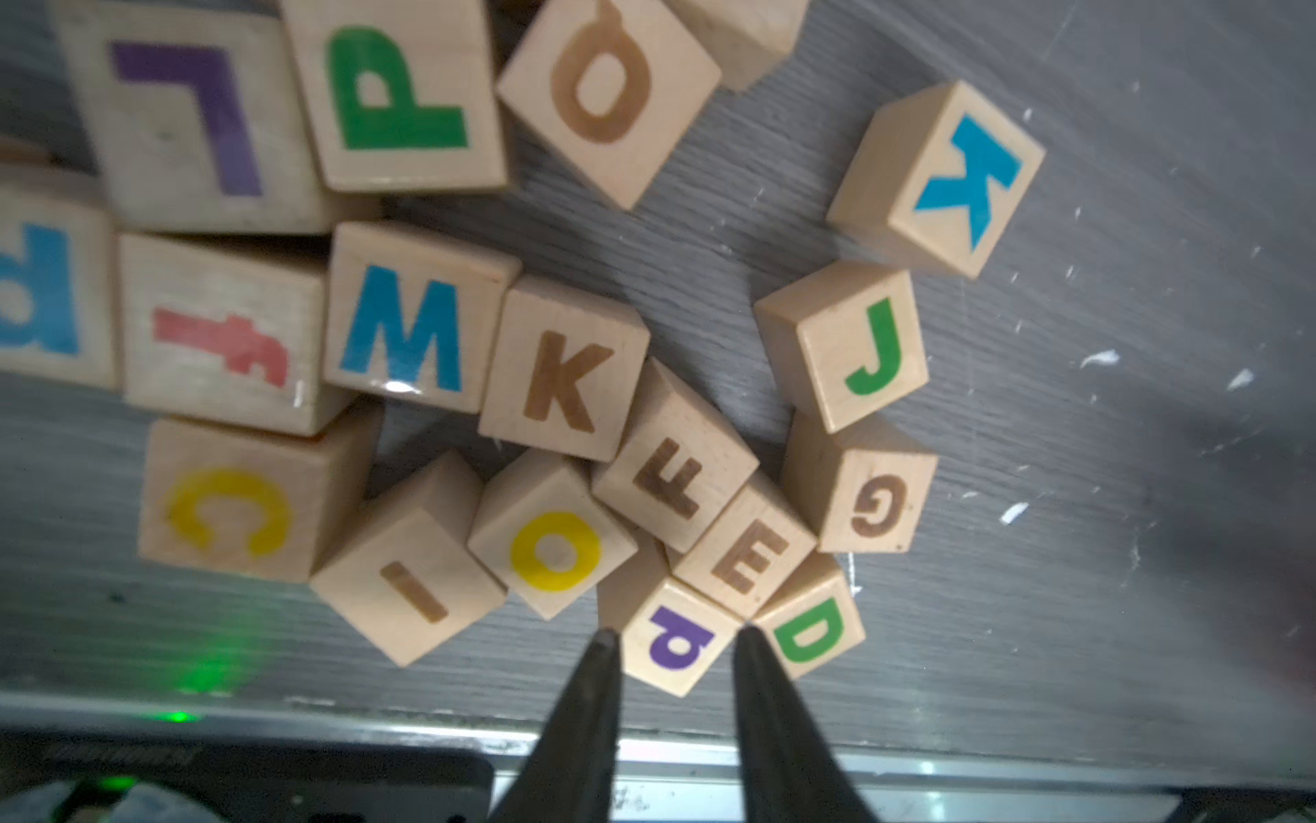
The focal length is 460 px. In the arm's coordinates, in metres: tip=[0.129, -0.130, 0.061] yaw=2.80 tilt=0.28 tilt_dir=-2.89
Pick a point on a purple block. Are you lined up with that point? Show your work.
Purple block: pixel (676, 653)
Spot straight below the gripper: (645, 585)
Gap right in the picture ~ 0.007 m
Gap up in the picture ~ -0.021 m
Picture right, in the arm's axes = (cos(yaw), sin(yaw)) = (cos(2.80), sin(2.80)) = (-0.942, 0.335)
Picture up, in the arm's axes = (-sin(yaw), cos(yaw)) = (-0.335, -0.942)
Move = gap right * picture right + gap up * picture up = 0.007 * (-0.942, 0.335) + (-0.021) * (-0.335, -0.942) = (0.000, 0.022) m
New position = tip + move = (0.129, -0.130) + (0.000, 0.022) = (0.129, -0.108) m
Distance to move = sqrt(0.000**2 + 0.022**2) = 0.022 m
Lined up (within 0.02 m)? 0.022 >= 0.02, so no
